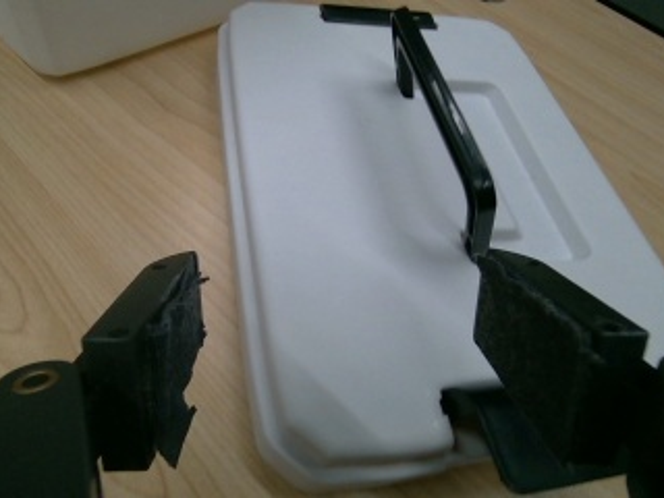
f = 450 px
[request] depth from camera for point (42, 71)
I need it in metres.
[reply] about 0.210 metres
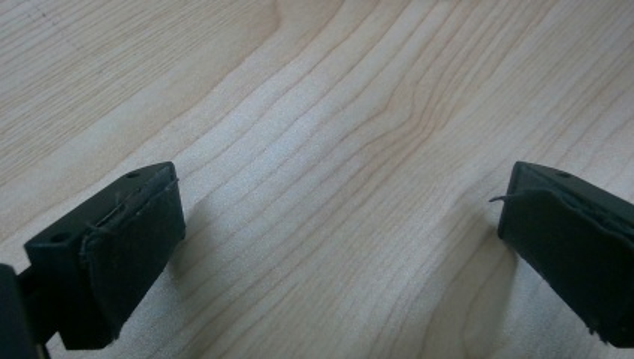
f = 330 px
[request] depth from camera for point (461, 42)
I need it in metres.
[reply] about 0.128 metres
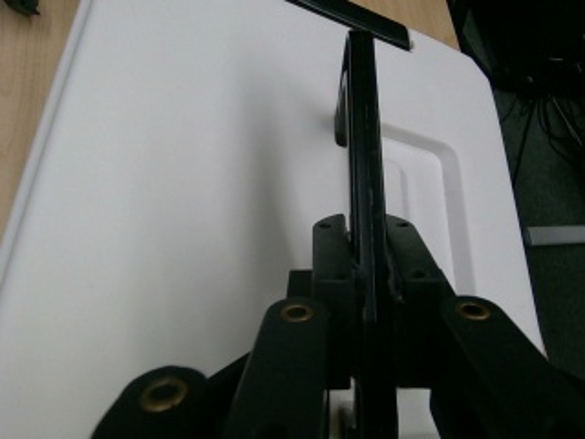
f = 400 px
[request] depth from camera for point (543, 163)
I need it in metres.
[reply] about 1.497 metres
